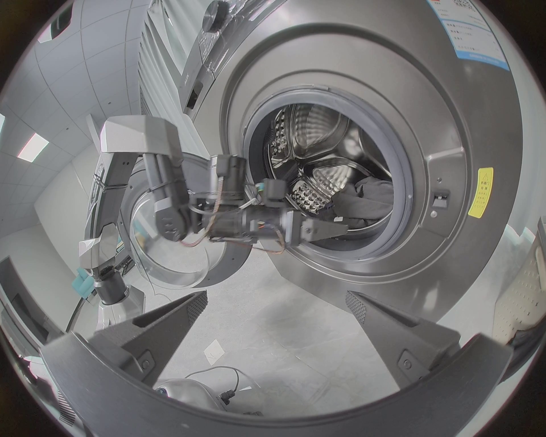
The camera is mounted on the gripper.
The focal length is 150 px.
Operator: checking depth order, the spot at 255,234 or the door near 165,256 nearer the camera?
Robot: That would be the spot at 255,234.
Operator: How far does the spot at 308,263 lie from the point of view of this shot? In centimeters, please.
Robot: The spot at 308,263 sits about 39.4 centimeters away.
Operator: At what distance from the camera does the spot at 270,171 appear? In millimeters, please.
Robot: Approximately 380 millimeters.
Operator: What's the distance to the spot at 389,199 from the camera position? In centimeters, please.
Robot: It's 25.4 centimeters away.
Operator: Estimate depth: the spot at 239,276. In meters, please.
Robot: The depth is 0.814 meters.
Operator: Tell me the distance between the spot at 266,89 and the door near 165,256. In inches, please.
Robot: ~20.3 inches
